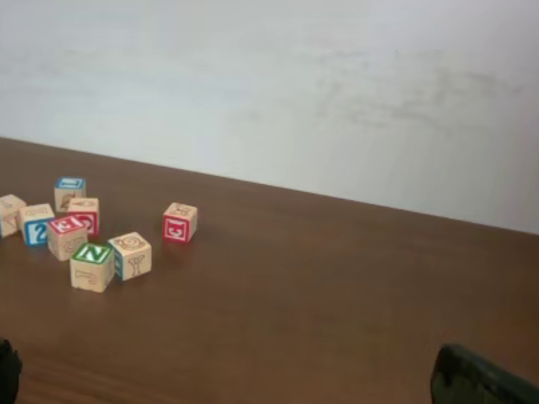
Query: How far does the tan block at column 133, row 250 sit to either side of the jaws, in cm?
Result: Left 8.4 centimetres.
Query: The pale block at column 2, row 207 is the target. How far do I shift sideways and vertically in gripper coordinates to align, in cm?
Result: Left 22.8 centimetres and down 11.6 centimetres.
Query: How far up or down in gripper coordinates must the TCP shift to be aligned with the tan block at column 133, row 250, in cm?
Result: Down 13.5 centimetres.
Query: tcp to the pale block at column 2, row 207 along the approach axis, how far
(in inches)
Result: ~12.9 inches.
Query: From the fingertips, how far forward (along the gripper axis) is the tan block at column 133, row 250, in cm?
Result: ~27.5 centimetres.
